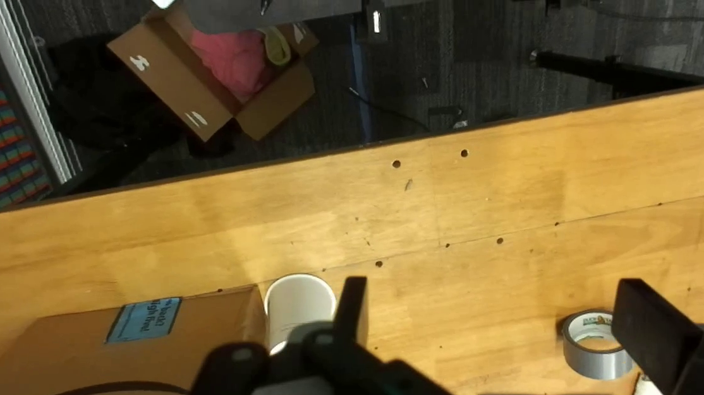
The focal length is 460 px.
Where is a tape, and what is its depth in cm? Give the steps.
Location: (598, 363)
Edges: (577, 312), (609, 380)
Apparent size = √((609 − 577)² + (380 − 312)²) = 75 px
Actual size ≈ 9.9 cm
Distance from the camera = focal length × actual size / apparent size = 460 × 9.9 / 75 = 60.7 cm
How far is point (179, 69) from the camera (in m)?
1.186
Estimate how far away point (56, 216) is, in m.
0.518
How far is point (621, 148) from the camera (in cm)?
57.3
